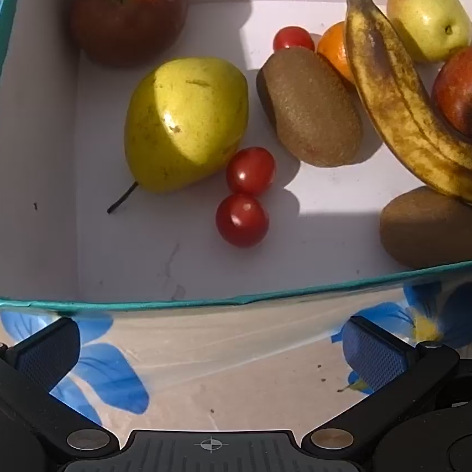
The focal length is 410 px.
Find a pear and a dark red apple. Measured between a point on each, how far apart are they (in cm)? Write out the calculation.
Pear: pixel (183, 123), depth: about 17.7 cm
Dark red apple: pixel (126, 9), depth: about 19.5 cm
Difference in the image plane: about 7.6 cm
Depth difference = 19.5 - 17.7 = 1.8 cm
Total distance = sqrt(difference in the image plane^2 + depth difference^2) = sqrt(7.6^2 + 1.8^2) = 7.8 cm
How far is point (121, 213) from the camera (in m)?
0.221
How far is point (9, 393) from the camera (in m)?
0.072
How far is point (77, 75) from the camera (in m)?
0.239
